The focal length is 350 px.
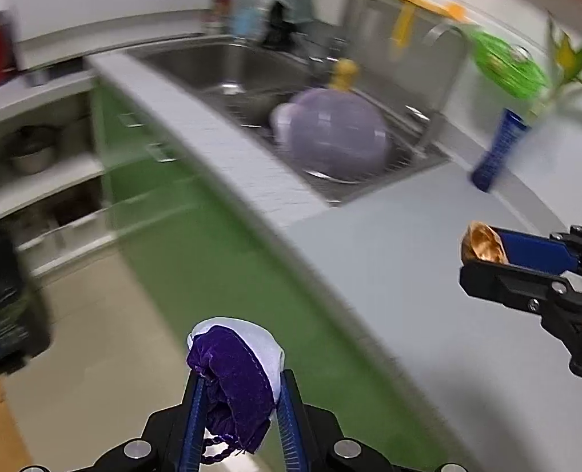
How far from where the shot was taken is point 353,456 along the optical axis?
0.067 meters

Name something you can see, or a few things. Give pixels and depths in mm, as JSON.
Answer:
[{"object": "walnut half-shell", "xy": [479, 245], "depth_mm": 159}, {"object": "purple velvet pouch", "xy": [235, 386], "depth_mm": 100}, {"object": "purple bowl", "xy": [333, 134], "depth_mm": 557}, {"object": "blue vase", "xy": [496, 153], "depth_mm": 599}, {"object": "sink", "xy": [238, 64], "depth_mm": 995}]

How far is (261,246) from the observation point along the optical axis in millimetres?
459

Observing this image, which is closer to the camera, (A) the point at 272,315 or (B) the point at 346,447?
(B) the point at 346,447

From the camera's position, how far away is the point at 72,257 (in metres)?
1.166

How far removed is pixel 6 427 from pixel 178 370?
65.8 cm

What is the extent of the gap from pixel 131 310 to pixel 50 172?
0.588m

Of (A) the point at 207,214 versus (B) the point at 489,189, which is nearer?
(A) the point at 207,214

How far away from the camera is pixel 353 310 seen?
1.179 feet

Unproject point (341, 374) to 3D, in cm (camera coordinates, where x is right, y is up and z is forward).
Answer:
(6.8, -17.4, 42.3)

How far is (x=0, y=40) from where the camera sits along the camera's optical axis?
0.616 meters

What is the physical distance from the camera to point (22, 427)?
0.750 meters

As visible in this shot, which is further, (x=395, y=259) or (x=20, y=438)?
(x=20, y=438)

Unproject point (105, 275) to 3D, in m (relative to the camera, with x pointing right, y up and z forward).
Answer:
(-0.727, -0.138, 1.240)

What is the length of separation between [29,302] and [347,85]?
39.86 inches

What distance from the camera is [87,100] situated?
1077mm

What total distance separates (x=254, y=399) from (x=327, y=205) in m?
0.382

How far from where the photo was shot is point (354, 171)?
1.851 ft
